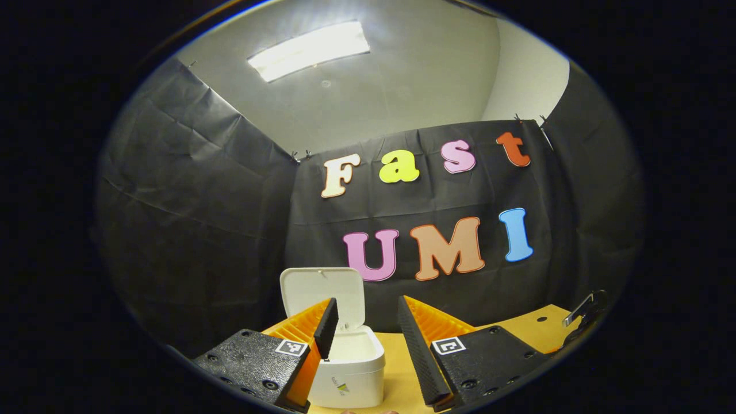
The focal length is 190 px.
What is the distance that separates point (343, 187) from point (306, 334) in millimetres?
1029

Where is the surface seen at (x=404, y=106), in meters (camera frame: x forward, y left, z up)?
(1.680, -0.405, 1.276)

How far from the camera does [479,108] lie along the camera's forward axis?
58.74 inches

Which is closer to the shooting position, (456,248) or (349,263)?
(456,248)

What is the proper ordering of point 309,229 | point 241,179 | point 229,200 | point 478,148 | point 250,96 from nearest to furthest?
point 229,200, point 241,179, point 478,148, point 309,229, point 250,96

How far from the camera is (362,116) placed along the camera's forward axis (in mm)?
1859

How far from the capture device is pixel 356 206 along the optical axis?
1025 millimetres

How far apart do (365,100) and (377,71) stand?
430mm

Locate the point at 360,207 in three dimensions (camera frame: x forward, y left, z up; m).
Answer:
(1.014, 0.041, 0.008)

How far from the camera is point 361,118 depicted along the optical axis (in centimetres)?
189.4

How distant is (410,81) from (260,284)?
86.67 inches

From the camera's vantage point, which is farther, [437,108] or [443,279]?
[437,108]

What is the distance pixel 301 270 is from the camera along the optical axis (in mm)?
372

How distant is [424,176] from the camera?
0.916 meters

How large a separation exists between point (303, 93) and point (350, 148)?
46.14 inches

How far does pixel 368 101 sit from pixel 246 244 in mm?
1865

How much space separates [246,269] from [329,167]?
33.87 inches

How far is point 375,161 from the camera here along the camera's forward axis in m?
1.056

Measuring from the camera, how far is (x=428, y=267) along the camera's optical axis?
80.2 centimetres

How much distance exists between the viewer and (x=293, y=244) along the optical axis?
1017 millimetres

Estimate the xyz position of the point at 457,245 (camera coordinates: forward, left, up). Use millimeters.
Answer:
(769, -423, -200)

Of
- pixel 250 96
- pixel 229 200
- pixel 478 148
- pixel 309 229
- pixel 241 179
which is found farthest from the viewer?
pixel 250 96

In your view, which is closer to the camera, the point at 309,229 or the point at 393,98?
the point at 309,229
